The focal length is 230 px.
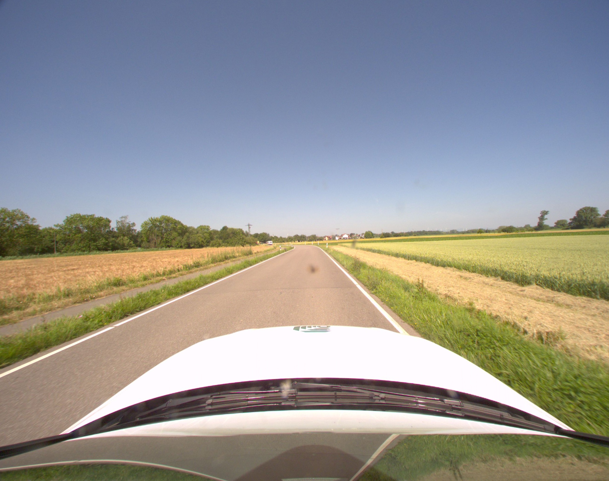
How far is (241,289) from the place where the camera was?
7.53 metres

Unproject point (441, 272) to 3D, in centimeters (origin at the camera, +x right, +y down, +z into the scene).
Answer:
(745, 184, 1282)

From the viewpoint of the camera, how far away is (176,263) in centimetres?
1684

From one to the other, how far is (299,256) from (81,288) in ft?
50.6

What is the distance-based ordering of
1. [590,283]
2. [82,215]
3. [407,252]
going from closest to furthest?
[590,283] < [407,252] < [82,215]

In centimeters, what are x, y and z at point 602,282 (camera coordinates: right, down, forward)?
(853, 125, 661)

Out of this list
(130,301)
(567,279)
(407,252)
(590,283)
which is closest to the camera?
(130,301)

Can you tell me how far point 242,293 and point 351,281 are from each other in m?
3.83

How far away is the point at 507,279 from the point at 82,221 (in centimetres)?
10918

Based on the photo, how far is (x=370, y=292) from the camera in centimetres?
655

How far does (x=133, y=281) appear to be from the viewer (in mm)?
11498

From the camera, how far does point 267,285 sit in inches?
309

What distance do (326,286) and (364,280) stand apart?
56.9 inches

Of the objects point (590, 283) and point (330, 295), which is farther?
point (590, 283)

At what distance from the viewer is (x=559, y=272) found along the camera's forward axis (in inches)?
322

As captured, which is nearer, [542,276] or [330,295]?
[330,295]

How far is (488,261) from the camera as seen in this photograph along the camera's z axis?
39.6 feet

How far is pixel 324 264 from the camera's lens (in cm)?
1430

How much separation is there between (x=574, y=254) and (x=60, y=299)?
27055 millimetres

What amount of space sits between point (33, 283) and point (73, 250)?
91.6 meters

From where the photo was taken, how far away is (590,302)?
626 cm

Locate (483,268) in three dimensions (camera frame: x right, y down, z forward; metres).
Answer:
(8.60, 1.41, 11.21)

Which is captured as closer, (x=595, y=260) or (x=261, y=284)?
(x=261, y=284)
